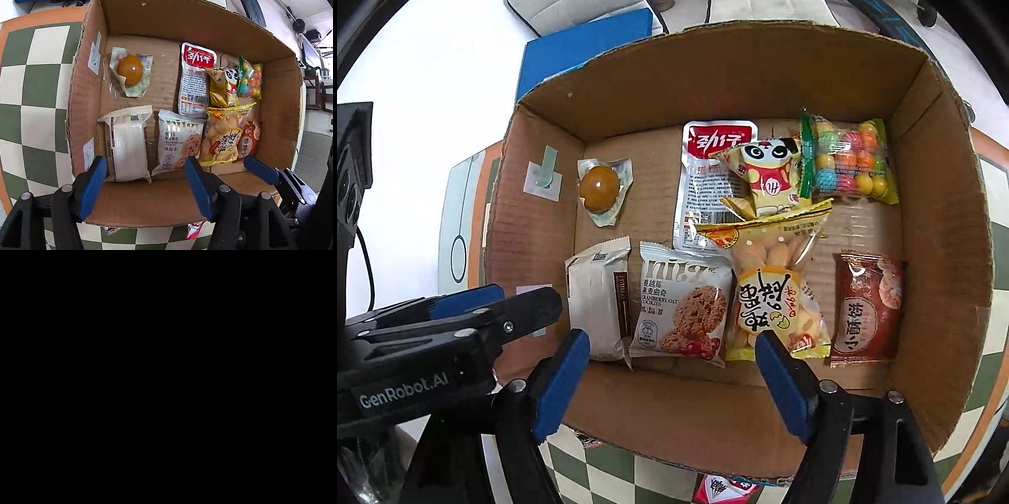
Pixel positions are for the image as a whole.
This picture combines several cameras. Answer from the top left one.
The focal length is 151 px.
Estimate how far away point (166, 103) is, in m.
0.226
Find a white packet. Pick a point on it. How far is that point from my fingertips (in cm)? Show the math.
Where the fingertips would meet: at (144, 156), depth ≈ 13.1 cm
White packet: at (127, 145), depth ≈ 19.4 cm
Forward = object depth - fingertip depth = 19.4 - 13.1 = 6.3 cm
Right of the fingertips ≈ -2.2 cm
Down from the fingertips ≈ 0.2 cm
Straight-line distance = sqrt(forward^2 + right^2 + down^2) = sqrt(6.3^2 + (-2.2)^2 + 0.2^2) = 6.7 cm
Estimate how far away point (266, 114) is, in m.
0.237
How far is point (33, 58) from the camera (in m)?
0.194
